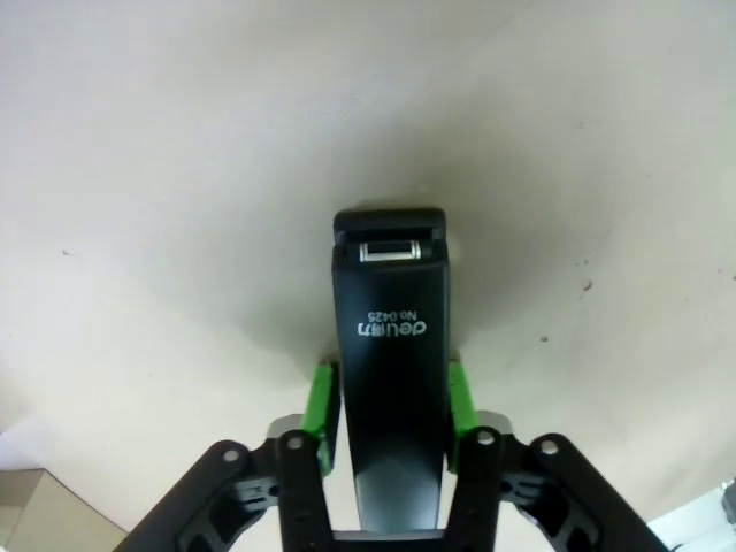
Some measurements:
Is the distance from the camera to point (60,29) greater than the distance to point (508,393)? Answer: nope
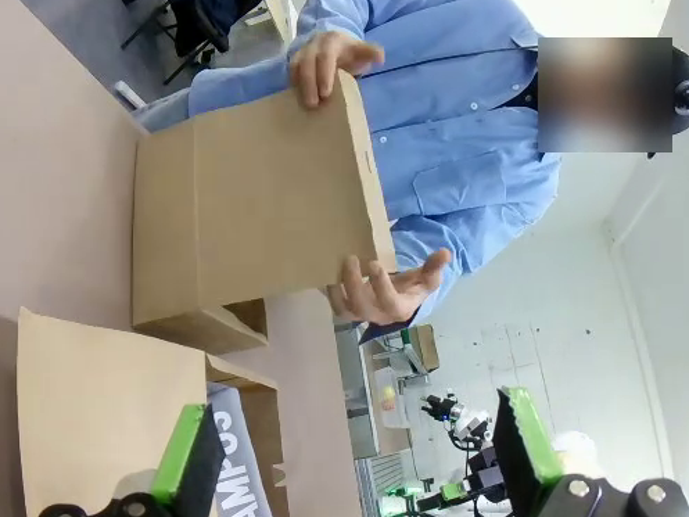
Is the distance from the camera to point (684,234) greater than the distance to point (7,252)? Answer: yep
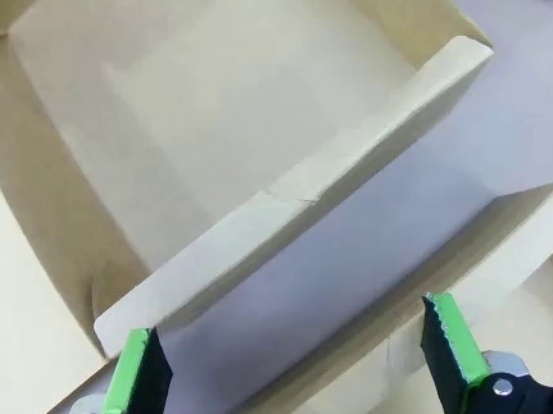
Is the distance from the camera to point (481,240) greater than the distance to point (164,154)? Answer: nope
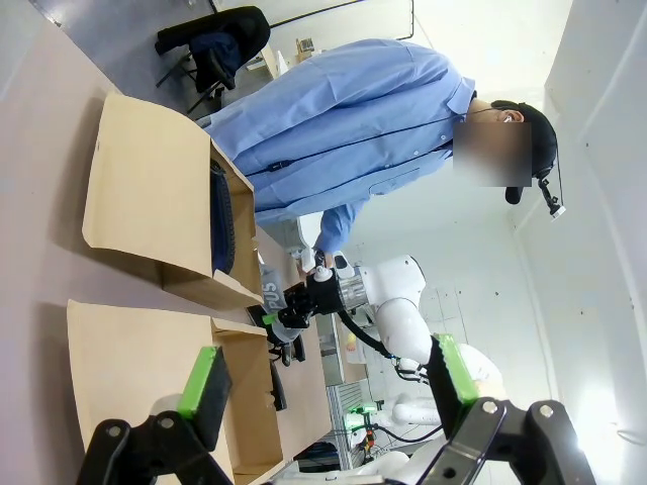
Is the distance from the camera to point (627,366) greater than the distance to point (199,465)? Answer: yep
